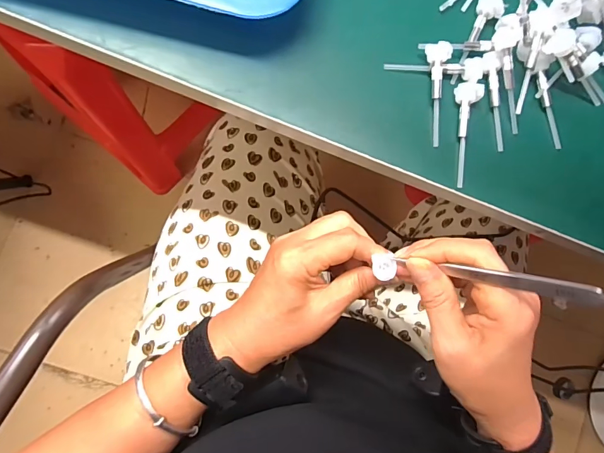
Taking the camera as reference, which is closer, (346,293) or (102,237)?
(346,293)

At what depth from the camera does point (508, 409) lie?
0.226 m

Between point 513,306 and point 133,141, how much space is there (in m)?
0.725

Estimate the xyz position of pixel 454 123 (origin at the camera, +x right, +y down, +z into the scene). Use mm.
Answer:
(107, -72, 267)

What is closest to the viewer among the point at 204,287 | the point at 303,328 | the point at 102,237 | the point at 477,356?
the point at 477,356

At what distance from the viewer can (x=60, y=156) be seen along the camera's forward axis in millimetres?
1017

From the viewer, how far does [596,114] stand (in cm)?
27.7

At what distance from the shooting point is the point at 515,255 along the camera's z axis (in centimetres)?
50.9

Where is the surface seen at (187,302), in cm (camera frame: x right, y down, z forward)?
(-12.4, 8.6, 45.1)

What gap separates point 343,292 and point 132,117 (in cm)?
58.7

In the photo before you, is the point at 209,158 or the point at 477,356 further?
the point at 209,158

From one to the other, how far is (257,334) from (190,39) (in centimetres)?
19.2

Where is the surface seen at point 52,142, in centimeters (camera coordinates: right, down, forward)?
(-57.8, -19.4, 102.1)

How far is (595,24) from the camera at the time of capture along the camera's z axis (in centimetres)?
27.3

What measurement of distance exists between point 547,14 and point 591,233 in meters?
0.160

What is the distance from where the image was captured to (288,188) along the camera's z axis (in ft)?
1.674

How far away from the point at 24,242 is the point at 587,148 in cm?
110.5

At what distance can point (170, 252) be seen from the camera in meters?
0.480

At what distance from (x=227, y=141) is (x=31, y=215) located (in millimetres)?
686

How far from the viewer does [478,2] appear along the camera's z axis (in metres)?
0.275

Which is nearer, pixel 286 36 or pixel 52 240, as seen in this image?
pixel 286 36

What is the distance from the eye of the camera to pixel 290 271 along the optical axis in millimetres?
250

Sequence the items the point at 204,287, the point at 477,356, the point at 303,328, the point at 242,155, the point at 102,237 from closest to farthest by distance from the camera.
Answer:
1. the point at 477,356
2. the point at 303,328
3. the point at 204,287
4. the point at 242,155
5. the point at 102,237
